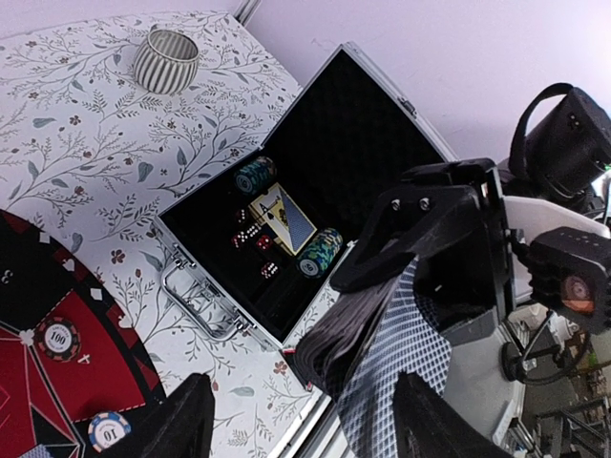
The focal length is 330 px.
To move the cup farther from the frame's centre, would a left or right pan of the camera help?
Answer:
right
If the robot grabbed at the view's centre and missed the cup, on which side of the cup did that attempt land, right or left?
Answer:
right
